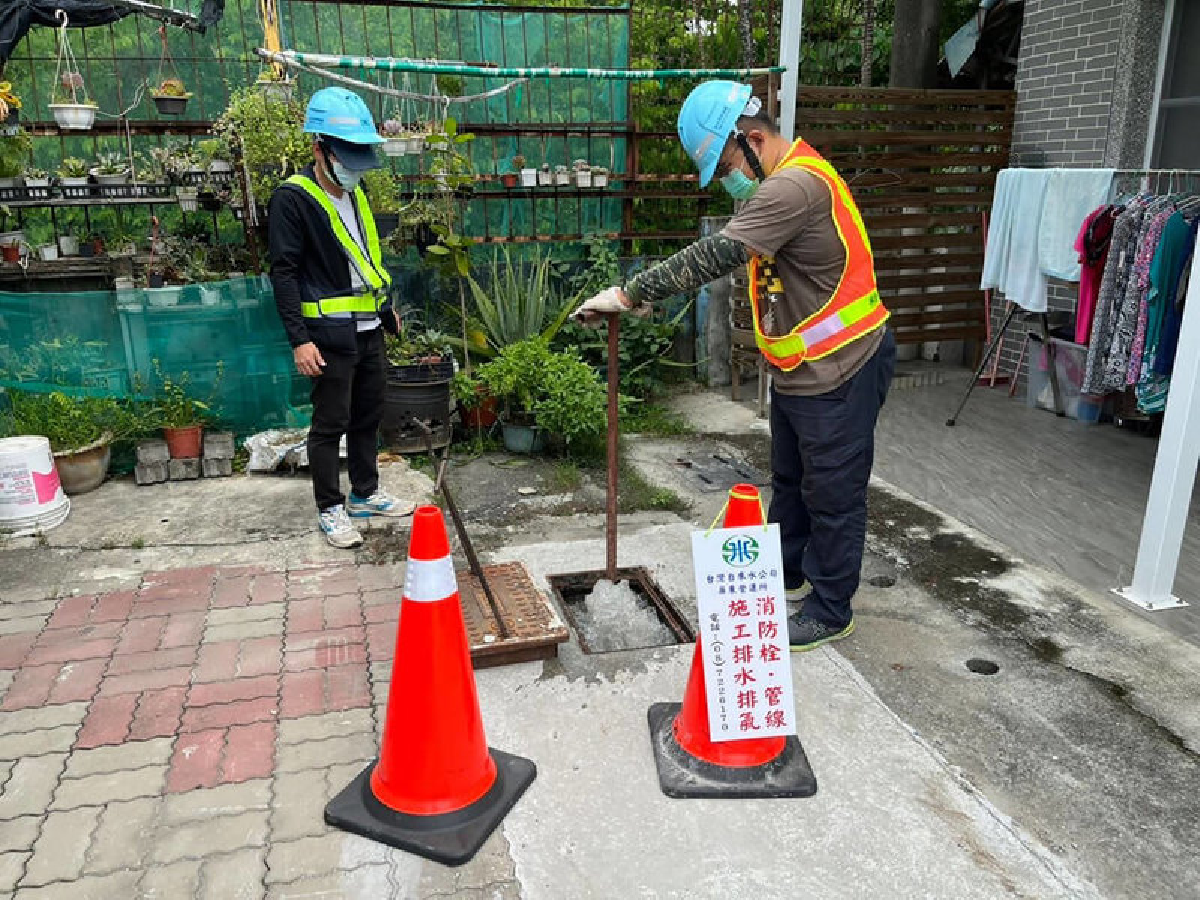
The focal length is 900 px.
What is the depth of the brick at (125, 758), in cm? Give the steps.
Endpoints: (67, 764), (171, 751)
True span ≈ 32.3 cm
Span in pixels = √((171 − 67)² + (764 − 751)²) = 105 px
Distance = focal length × true span / span in pixels = 900 × 32.3 / 105 = 276.9 cm
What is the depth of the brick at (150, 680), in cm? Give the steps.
Endpoints: (100, 687), (191, 675)
True span ≈ 32.5 cm
Span in pixels = √((191 − 100)² + (687 − 675)²) = 92 px
Distance = focal length × true span / span in pixels = 900 × 32.5 / 92 = 317.9 cm
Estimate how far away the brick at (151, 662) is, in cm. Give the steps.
Endpoints: (109, 666), (195, 657)
True span ≈ 32.2 cm
Span in pixels = √((195 − 109)² + (666 − 657)²) = 86 px
Distance = focal length × true span / span in pixels = 900 × 32.2 / 86 = 337.0 cm
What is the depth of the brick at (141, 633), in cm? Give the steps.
Endpoints: (117, 653), (166, 619)
True span ≈ 23.3 cm
Span in pixels = √((166 − 117)² + (653 − 619)²) = 60 px
Distance = focal length × true span / span in pixels = 900 × 23.3 / 60 = 349.5 cm
